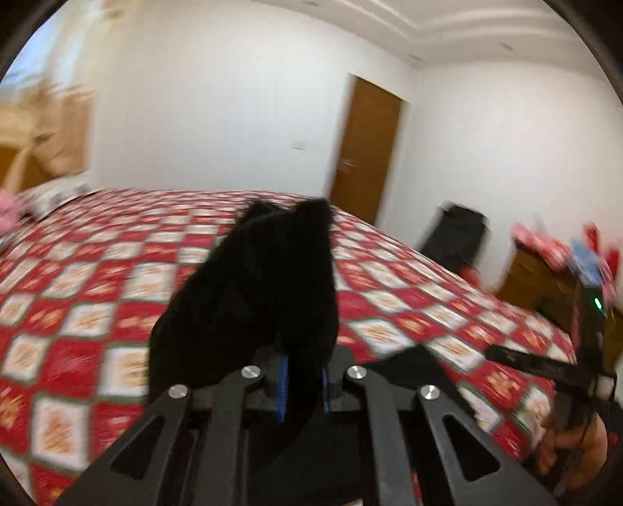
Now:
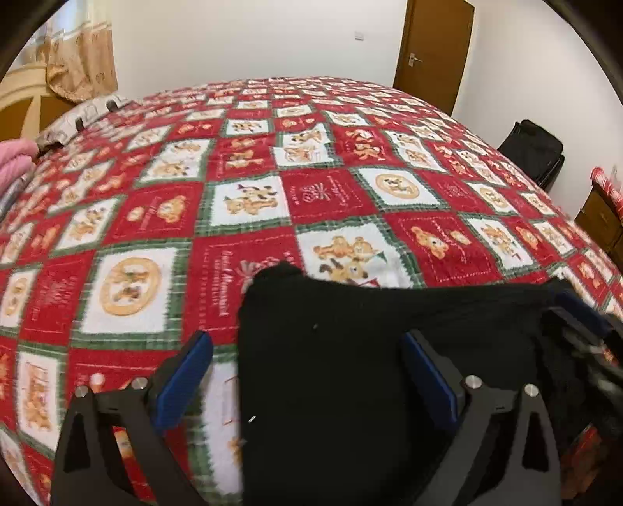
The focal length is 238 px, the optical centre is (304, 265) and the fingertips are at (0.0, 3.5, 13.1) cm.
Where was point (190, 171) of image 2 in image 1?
[165, 296]
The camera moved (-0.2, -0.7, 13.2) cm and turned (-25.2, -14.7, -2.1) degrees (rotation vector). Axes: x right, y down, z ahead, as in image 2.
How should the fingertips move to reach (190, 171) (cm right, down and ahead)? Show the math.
Match in image 1: (165, 296)
Lens distortion: too large to triangulate
Depth by eye ≈ 24.9 cm
Right of the camera ≈ -13.8 cm
Down from the camera ≈ -11.3 cm
Offset = (right, down, depth) - fingertips = (-13.8, -11.3, 24.9) - (0.0, 3.5, 13.1) = (-13.8, -14.8, 11.8) cm
Between the fingers? no
